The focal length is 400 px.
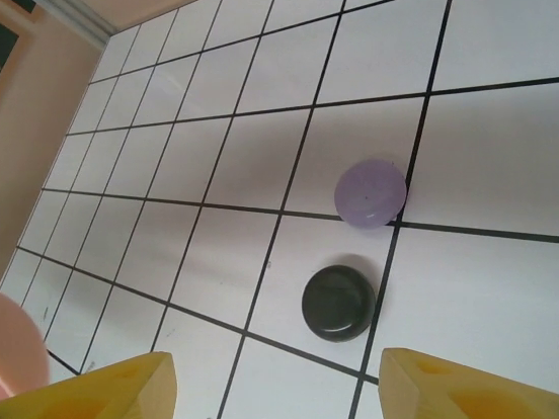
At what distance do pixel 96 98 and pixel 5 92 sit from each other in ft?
0.517

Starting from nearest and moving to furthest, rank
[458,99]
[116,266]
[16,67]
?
[458,99], [116,266], [16,67]

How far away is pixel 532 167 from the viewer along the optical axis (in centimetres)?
23.4

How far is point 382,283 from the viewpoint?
259mm

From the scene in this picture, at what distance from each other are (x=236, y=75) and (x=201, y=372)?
30.7 cm

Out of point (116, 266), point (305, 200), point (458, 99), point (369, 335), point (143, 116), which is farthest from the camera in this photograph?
point (143, 116)

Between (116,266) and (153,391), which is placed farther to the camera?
(116,266)

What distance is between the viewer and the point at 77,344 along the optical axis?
428mm

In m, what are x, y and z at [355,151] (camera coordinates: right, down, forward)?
(0.059, -0.044, 0.311)

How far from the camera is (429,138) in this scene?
27.9 centimetres

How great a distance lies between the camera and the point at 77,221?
0.533 m

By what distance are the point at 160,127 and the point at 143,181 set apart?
75 mm

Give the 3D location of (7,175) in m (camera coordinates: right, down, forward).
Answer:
(-0.458, -0.057, 0.658)

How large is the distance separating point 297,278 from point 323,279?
0.123ft

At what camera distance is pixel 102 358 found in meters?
0.394

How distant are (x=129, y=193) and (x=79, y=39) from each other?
1.440ft

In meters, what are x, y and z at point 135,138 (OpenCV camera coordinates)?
(-0.190, -0.094, 0.523)

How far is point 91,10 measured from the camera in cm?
72.4

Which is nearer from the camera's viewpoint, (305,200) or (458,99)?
(458,99)

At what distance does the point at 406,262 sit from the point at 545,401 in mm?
193

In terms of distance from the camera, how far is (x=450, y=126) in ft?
0.900

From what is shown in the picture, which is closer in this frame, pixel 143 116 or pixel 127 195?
pixel 127 195

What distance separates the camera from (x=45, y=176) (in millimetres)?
665
